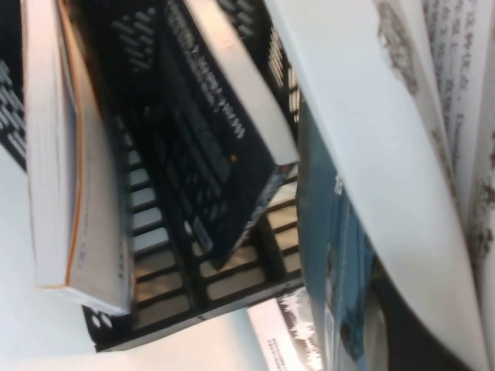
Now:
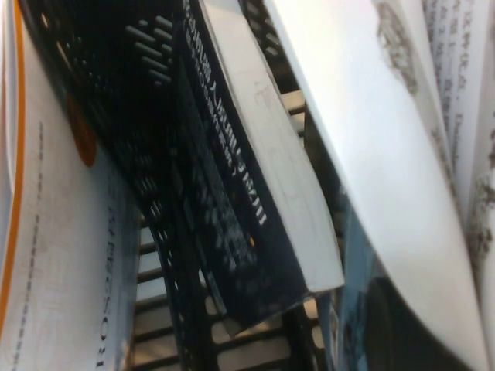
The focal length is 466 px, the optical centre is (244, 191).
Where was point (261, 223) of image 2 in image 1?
[239, 137]
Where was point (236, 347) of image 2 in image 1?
[221, 279]
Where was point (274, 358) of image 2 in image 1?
[252, 284]
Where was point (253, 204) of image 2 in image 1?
[232, 125]
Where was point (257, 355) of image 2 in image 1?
[238, 283]
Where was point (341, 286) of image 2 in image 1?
[295, 161]
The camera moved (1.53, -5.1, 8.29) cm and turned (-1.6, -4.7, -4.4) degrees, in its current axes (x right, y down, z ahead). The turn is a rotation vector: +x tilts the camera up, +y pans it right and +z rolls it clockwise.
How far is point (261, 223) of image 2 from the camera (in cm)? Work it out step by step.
Match in image 1: (239, 137)
Lens distortion: small
Corrected for the turn = (239, 137) rotated by (1.6, 4.7, 4.4) degrees = (282, 125)
Shift in y = 125 - 223 = -98 px
Pixels from centre = 125 - 191 = -66 px
Depth = (focal length · move down - pixels from centre · move ahead) / shift = (466 · (-5.1) - (-66) · 8.29) / (-98) = (-2376.6 - (-547.14)) / (-98) = -1829.46 / (-98) = 18.7 cm
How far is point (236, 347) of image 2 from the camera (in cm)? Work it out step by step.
Match in image 1: (221, 279)
Lens distortion: small
Corrected for the turn = (221, 279) rotated by (1.6, 4.7, 4.4) degrees = (253, 265)
Shift in y = 265 - 347 = -82 px
Pixels from centre = 265 - 191 = 74 px
Depth = (focal length · move down - pixels from centre · move ahead) / shift = (466 · (-5.1) - 74 · 8.29) / (-82) = (-2376.6 - 613.46) / (-82) = -2990.06 / (-82) = 36.5 cm
